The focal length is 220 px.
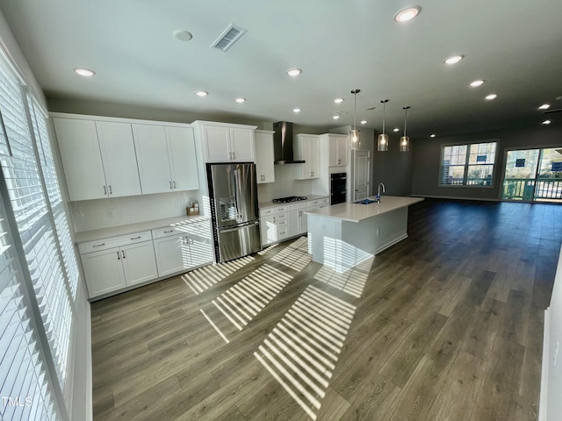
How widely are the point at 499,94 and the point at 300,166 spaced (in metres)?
3.76

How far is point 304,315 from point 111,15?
3.08 metres

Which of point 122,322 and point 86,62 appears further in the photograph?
point 122,322

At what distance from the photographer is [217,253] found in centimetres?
400

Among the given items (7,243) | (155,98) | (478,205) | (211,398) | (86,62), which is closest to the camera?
(7,243)

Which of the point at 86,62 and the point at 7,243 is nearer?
the point at 7,243

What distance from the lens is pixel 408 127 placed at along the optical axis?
699 centimetres

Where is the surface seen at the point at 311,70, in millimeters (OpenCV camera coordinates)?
(342, -1582, 2502)

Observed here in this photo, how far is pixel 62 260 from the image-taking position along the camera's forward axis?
1.84 meters

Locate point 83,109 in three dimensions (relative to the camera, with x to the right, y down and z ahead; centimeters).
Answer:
(-277, -143, 312)

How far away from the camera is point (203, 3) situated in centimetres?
147

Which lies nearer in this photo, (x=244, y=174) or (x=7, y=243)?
(x=7, y=243)

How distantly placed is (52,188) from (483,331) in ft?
14.3

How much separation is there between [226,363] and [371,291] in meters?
1.96

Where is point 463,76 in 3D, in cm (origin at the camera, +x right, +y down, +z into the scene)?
(238, -175, 289)

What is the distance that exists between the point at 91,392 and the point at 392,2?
3.62 meters

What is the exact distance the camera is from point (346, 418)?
1471 mm

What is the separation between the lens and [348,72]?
2598 millimetres

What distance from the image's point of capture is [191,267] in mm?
3740

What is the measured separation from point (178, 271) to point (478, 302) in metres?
4.11

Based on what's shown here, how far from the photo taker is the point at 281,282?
3.26 meters

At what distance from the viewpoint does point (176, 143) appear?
3617 mm

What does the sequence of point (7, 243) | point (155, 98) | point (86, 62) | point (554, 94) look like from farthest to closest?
point (554, 94), point (155, 98), point (86, 62), point (7, 243)
